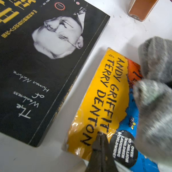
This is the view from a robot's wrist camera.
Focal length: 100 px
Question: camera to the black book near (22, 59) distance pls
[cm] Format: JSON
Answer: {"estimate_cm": 11.7}

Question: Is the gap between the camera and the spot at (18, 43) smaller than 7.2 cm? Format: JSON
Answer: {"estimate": false}

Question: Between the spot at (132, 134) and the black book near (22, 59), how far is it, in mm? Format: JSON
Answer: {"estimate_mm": 140}

